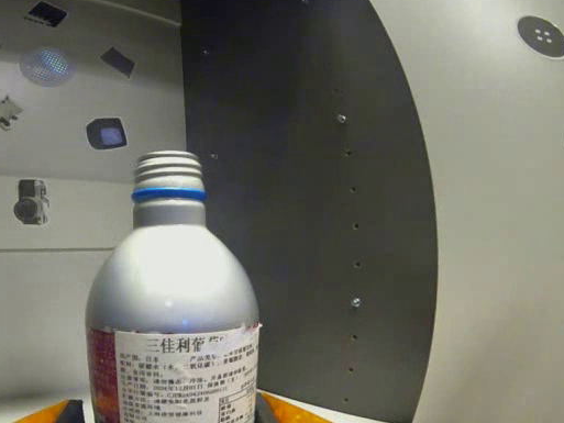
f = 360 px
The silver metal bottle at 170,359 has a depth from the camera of 3.6in.
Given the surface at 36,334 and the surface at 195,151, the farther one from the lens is the surface at 195,151.
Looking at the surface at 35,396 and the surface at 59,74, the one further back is the surface at 59,74.
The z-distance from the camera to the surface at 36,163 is 10.2in.
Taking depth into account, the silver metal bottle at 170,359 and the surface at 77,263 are 9.4in apart.
